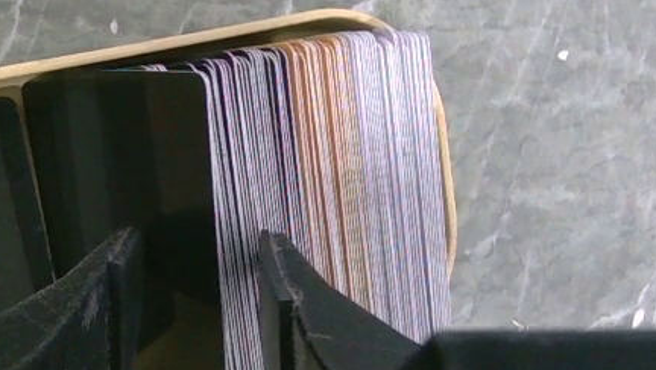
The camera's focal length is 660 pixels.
Quick one: depth of the surface at (286, 52)? (in millimetres) 151 mm
I'd like the distance from the camera to the surface at (58, 109). (in millimetres) 163 mm
Straight-line distance, the surface at (573, 147) to the surface at (474, 161)? (in millimetres) 56 mm
Estimate depth: the surface at (59, 290). (in millimetres) 101 mm
I need the actual distance from the surface at (333, 49) to the surface at (58, 109), not the on-screen one. (in millimetres) 72 mm
